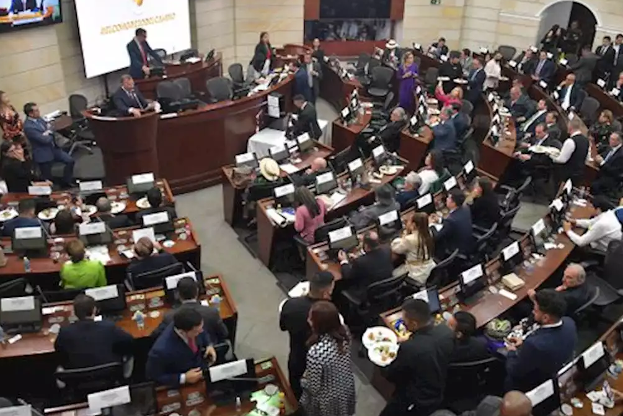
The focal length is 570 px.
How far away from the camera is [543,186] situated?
10.1 metres

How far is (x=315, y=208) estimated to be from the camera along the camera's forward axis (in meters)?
7.02

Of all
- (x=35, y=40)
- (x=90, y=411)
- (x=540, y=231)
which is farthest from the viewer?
(x=35, y=40)

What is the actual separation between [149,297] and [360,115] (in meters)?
6.29

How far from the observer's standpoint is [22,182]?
8.06 metres

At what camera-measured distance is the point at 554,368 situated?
4530 mm

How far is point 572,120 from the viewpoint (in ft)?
30.9

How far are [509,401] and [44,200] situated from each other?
615cm

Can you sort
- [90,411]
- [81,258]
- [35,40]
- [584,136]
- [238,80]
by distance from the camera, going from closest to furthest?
[90,411]
[81,258]
[584,136]
[35,40]
[238,80]

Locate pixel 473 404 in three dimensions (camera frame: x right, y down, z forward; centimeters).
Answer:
(139, 168, 493)

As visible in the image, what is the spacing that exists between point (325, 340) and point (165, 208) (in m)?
3.54

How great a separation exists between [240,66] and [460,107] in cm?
523

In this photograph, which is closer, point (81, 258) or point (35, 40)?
point (81, 258)

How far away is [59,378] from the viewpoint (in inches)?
177

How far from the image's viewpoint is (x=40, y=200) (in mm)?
7415

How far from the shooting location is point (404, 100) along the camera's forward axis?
41.1 ft

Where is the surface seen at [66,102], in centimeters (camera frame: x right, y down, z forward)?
(-488, -210, 1161)

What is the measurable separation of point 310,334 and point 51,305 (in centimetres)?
260

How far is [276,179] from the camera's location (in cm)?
819

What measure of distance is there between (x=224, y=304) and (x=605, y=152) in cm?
715

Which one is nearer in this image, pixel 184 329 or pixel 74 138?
pixel 184 329

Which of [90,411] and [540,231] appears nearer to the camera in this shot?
[90,411]

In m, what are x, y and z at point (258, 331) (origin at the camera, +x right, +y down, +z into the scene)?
(-0.61, 1.43, 6.77)
